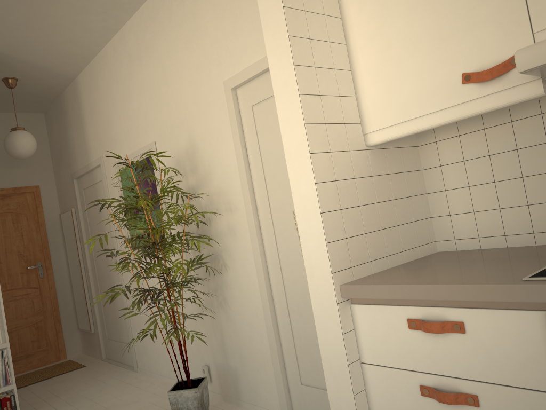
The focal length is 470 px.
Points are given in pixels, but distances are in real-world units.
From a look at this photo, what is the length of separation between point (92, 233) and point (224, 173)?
104 inches

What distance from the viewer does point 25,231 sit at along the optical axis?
17.7 ft

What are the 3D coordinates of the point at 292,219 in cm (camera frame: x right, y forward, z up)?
(11, 257, -10)

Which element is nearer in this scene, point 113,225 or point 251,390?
point 251,390

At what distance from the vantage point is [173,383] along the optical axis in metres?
3.82

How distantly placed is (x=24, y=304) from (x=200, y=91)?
3.71 metres

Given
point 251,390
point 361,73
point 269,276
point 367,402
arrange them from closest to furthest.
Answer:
point 367,402 < point 361,73 < point 269,276 < point 251,390

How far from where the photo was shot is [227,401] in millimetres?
3208

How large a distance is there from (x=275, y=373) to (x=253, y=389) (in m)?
0.30

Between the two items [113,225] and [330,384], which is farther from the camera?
[113,225]

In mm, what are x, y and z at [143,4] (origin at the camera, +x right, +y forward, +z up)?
(-954, 3488, 1455)

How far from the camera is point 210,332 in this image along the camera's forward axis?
10.8ft

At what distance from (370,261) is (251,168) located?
1.32 m

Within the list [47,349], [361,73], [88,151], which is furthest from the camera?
[47,349]

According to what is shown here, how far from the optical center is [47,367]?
5157 mm

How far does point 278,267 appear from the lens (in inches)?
106

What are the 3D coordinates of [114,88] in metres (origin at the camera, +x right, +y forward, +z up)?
(-1.36, 4.05, 0.97)

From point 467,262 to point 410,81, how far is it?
60 centimetres

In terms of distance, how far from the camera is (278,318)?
2749 millimetres

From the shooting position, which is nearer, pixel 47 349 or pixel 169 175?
pixel 169 175

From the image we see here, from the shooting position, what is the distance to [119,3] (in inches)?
135

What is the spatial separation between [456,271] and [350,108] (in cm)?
65

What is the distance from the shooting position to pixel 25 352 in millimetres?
5223
